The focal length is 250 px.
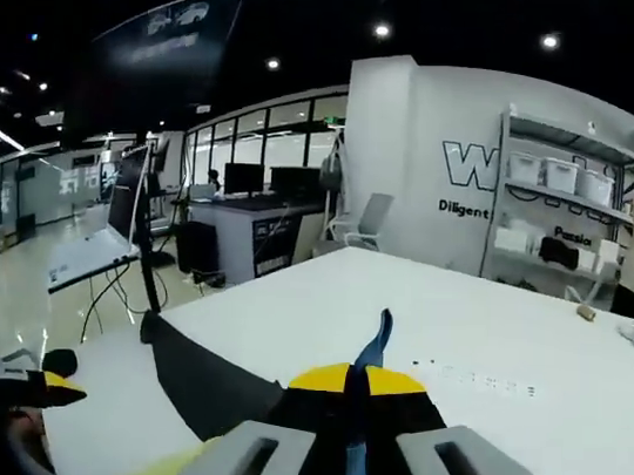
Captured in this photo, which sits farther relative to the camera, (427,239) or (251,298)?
(427,239)

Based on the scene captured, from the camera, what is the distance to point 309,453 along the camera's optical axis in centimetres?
4.4

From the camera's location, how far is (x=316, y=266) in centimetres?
82.1

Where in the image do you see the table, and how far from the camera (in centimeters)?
(512, 323), 46.0 centimeters

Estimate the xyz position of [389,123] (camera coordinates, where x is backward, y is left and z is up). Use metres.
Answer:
(-2.223, -0.685, 1.151)

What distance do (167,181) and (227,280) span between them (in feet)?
15.89

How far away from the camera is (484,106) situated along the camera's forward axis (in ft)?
5.94

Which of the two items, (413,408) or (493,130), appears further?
(493,130)

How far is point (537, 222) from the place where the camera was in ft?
5.45

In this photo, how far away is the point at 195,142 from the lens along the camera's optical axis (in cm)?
566.5

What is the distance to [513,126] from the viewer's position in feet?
4.70

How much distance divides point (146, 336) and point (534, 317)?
943mm

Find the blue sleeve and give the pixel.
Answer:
(371, 354)

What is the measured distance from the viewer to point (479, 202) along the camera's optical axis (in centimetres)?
201.7

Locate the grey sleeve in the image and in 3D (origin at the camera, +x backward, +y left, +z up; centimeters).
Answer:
(207, 387), at (-28.5, 16.6, -20.9)

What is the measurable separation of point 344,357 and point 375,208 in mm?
1886

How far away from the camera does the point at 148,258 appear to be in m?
0.63

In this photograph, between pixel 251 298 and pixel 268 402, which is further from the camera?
pixel 251 298

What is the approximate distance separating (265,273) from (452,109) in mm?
2483

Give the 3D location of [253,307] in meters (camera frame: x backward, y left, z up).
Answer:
(-0.532, 0.147, -0.155)
